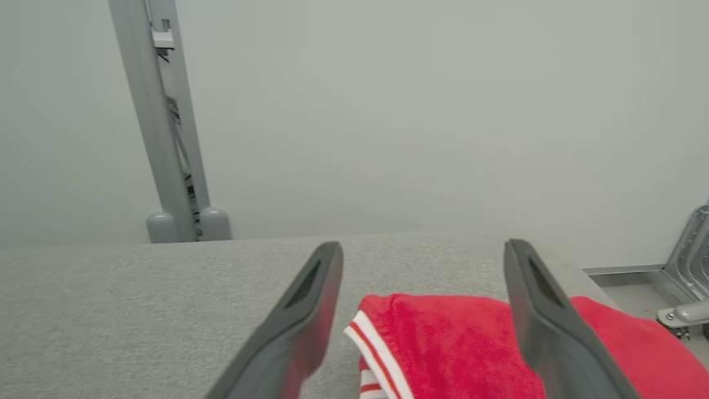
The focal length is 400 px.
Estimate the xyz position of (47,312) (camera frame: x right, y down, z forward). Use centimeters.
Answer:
(-18.6, 6.9, 26.6)

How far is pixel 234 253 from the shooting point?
0.33 meters

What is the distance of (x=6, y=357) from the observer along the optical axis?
0.24m

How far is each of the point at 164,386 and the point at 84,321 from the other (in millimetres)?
78

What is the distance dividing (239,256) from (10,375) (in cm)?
14.4

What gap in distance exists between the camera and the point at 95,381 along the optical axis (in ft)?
0.73

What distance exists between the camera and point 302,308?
86 mm

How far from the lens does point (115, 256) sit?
0.33 m

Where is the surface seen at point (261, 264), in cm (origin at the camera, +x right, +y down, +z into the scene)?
(-7.0, 5.0, 31.9)

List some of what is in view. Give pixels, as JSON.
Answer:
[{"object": "garment", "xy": [467, 388]}]

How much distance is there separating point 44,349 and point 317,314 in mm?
233

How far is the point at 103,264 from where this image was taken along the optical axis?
12.37 inches

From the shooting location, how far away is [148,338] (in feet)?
0.82

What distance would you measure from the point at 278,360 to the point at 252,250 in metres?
0.27

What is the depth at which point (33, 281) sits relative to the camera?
29.4 centimetres

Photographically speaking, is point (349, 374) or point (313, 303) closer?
point (313, 303)
